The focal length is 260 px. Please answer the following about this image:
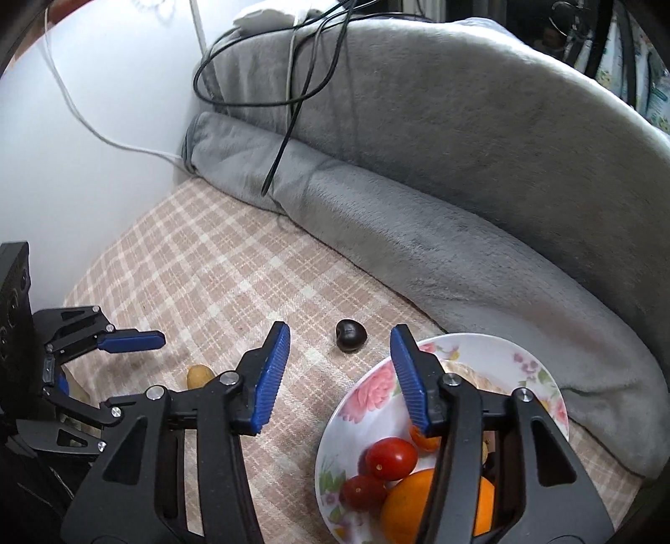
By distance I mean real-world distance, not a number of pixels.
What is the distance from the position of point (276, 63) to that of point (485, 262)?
26.9cm

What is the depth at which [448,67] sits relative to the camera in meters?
0.112

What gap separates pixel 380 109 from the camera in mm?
172

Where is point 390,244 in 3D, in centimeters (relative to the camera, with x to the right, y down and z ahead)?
(4.0, -1.5, 19.2)

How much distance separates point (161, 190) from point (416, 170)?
0.415 meters

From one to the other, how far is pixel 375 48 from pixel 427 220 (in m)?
0.134

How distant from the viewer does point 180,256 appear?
0.268 m

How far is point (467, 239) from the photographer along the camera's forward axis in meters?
0.164

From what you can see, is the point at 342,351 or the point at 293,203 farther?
the point at 293,203

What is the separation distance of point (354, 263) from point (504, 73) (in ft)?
0.649

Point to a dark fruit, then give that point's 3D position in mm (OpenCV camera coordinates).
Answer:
(351,334), at (10, 51, 186)

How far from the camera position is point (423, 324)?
7.95 inches

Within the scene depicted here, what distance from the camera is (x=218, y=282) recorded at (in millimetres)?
241

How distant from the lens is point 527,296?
144 millimetres

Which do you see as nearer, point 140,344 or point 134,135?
point 140,344

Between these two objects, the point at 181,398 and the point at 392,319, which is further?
the point at 392,319

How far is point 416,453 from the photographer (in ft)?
0.397

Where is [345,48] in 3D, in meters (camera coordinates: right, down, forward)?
(0.006, -0.166, 0.147)
